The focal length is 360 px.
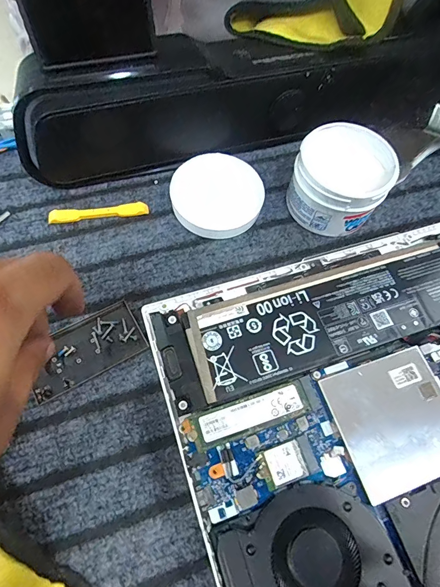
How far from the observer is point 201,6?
513 millimetres

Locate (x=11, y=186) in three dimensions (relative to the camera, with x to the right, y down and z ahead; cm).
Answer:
(-17.9, -9.2, 31.1)

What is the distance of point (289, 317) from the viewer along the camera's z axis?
256mm

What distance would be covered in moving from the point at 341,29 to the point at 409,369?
271mm

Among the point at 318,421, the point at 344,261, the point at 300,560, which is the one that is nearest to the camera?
the point at 300,560

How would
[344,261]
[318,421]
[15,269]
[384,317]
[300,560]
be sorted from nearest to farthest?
1. [15,269]
2. [300,560]
3. [318,421]
4. [384,317]
5. [344,261]

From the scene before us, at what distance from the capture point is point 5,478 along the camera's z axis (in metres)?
0.222

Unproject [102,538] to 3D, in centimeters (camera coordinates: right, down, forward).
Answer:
(-6.9, 14.4, 21.3)

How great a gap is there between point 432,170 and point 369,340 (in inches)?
8.22

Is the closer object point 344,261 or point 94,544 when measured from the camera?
point 94,544

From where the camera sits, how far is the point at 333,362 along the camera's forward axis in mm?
245

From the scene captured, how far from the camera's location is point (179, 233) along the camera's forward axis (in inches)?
11.95

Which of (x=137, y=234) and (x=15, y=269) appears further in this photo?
(x=137, y=234)

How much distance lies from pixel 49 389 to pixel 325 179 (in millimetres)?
244

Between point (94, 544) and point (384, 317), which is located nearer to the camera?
point (94, 544)

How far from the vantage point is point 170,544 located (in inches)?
8.45

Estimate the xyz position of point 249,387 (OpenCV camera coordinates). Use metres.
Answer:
(0.019, 0.061, 0.234)

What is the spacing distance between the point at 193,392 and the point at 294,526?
9.4 centimetres

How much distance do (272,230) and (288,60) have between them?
0.133 metres

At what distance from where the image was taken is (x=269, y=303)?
0.259 m

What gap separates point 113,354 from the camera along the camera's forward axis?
10.10 inches

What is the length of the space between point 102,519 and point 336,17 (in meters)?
0.406

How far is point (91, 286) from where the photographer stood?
0.911 feet
